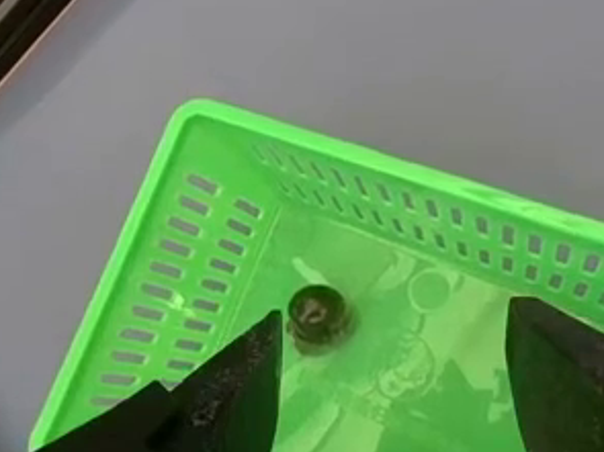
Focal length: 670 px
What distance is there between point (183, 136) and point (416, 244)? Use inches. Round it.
3
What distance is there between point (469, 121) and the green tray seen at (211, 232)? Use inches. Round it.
4
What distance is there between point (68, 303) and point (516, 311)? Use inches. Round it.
8
